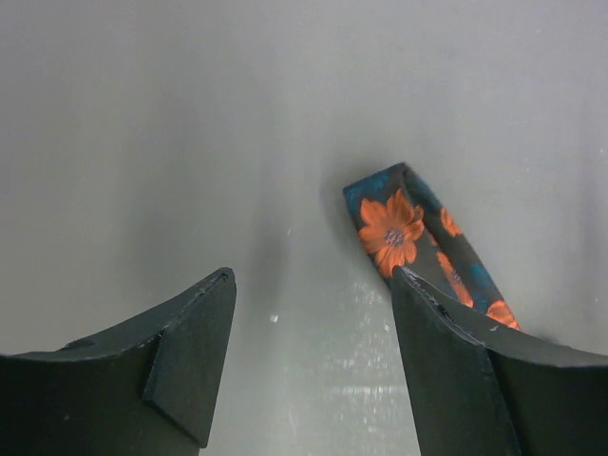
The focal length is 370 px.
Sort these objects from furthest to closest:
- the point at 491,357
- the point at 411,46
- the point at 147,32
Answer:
the point at 411,46 → the point at 147,32 → the point at 491,357

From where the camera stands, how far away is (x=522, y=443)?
61mm

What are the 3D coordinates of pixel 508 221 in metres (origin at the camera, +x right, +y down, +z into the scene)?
(0.135, -0.005, 0.249)

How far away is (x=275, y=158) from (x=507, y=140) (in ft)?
0.532

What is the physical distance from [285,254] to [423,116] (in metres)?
0.126

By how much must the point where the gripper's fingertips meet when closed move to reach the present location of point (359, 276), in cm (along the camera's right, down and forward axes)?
(2.9, 1.0, 7.3)

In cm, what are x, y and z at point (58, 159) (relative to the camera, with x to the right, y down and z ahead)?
(-13.0, -3.6, 19.0)

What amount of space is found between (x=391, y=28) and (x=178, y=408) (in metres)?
0.244

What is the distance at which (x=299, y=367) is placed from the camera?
21.1 cm

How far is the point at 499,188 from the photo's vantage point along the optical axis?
0.817 feet

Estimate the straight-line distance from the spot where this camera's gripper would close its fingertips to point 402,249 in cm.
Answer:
6.7

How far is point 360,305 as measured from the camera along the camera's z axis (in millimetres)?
221

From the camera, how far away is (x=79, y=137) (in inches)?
7.59

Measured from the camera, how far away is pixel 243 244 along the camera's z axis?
208mm

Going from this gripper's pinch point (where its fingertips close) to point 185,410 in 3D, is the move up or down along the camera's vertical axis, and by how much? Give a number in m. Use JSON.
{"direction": "down", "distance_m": 0.028}

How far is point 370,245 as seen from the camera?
0.198 m

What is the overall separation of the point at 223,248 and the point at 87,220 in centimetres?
7.1

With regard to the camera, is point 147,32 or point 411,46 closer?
point 147,32

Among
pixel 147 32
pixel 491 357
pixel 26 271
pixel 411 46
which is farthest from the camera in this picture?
pixel 411 46

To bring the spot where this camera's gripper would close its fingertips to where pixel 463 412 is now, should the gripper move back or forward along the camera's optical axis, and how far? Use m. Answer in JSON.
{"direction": "back", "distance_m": 0.071}

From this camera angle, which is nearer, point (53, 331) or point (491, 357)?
point (491, 357)

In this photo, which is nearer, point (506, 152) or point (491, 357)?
point (491, 357)

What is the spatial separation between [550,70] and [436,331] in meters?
0.263

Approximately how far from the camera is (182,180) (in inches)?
8.00

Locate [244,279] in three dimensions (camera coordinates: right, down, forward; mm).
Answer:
(-36, 28, 207)

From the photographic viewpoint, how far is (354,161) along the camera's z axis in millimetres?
227

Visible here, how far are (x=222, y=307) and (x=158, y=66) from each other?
5.85 inches
